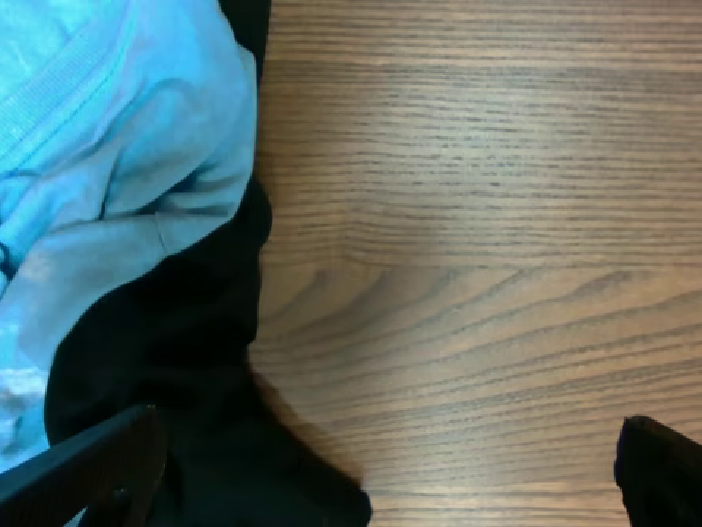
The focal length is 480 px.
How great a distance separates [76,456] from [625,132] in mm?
227

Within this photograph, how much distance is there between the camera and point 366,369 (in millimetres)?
234

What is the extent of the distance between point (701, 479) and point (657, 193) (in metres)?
0.182

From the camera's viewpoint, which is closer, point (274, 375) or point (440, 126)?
point (440, 126)

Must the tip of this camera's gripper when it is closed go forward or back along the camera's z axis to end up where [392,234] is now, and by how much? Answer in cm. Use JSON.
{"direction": "forward", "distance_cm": 12.3}

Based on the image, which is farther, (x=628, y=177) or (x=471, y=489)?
(x=471, y=489)

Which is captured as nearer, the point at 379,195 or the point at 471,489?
the point at 379,195

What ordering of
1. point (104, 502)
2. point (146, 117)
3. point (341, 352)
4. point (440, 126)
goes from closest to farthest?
point (104, 502) < point (146, 117) < point (440, 126) < point (341, 352)

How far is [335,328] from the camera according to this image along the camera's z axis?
0.230 meters

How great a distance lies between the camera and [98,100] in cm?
18.7

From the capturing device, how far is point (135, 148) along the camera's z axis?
183 millimetres

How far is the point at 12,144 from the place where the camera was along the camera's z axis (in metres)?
0.196

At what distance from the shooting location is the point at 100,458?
3.11 inches

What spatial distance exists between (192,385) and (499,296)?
14.5cm

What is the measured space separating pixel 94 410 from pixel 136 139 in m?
0.111

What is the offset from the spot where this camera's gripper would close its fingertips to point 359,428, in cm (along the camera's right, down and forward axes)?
(-0.3, 5.0, 14.7)

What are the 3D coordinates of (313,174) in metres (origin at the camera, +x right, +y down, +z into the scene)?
(-0.016, -0.039, 0.213)

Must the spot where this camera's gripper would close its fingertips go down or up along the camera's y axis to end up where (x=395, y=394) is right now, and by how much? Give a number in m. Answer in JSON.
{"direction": "down", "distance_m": 0.032}

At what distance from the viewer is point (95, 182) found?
0.596 feet

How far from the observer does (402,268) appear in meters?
0.222

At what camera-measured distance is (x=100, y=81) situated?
186mm

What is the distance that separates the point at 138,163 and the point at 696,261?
0.252 meters

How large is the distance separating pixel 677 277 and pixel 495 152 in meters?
0.111

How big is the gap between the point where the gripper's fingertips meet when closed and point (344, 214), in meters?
0.135

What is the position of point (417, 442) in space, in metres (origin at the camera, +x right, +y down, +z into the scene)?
(0.035, 0.093, 0.243)

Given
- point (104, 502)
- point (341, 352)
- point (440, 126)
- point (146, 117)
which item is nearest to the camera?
point (104, 502)

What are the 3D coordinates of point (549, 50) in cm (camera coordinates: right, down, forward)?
(8.5, -9.2, 19.7)
